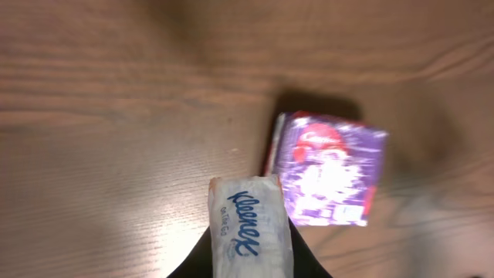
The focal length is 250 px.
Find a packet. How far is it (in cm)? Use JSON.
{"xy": [252, 252], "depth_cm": 7.1}
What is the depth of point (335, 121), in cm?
26.3
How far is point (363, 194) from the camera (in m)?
0.28
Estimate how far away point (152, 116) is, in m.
0.26
